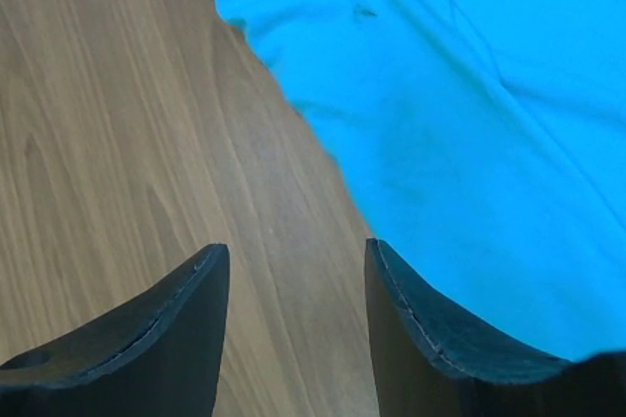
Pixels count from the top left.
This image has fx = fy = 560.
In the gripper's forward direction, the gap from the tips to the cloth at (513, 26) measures 5 in.
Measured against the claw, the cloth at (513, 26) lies right.
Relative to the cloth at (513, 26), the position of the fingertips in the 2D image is lower.
